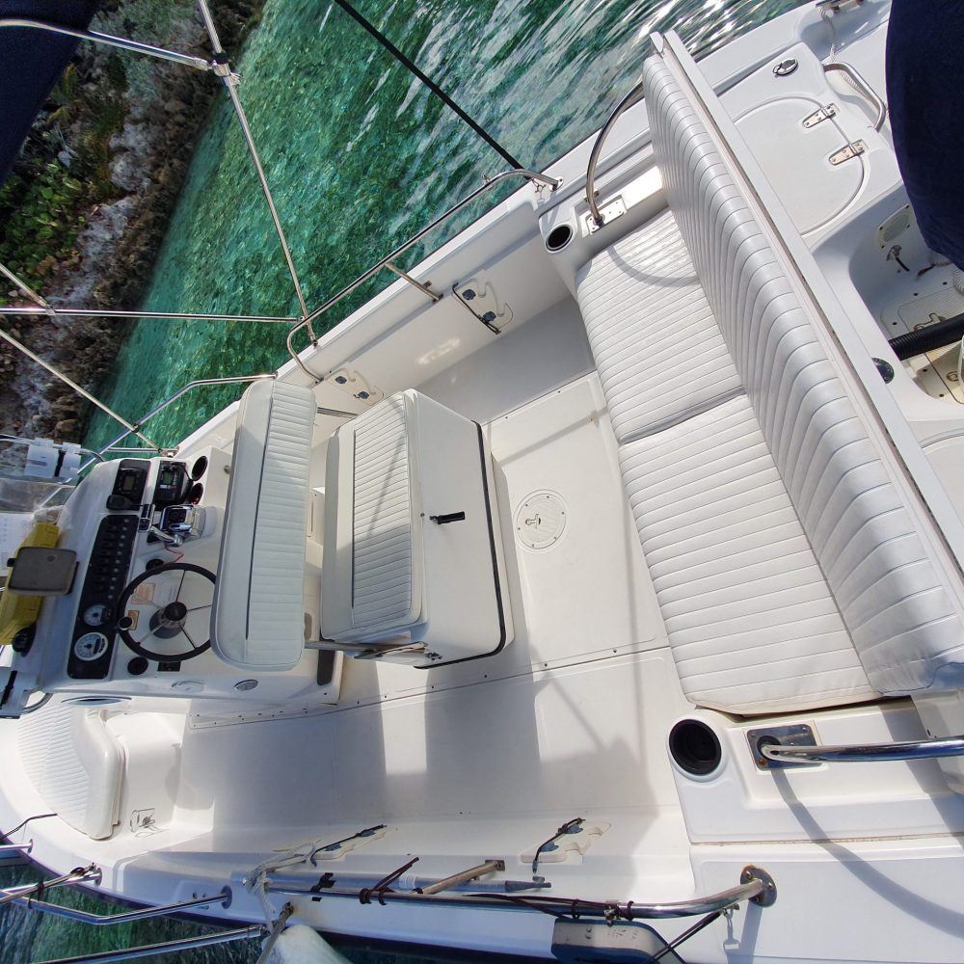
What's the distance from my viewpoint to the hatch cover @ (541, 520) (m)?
2.212 meters
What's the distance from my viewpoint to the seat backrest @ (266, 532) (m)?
1.869 meters
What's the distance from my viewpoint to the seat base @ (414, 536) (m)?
1.856 meters
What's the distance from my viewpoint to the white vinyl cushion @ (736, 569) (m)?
1.472 meters
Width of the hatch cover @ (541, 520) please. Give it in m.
0.200 meters
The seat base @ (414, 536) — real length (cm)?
82.9 centimeters
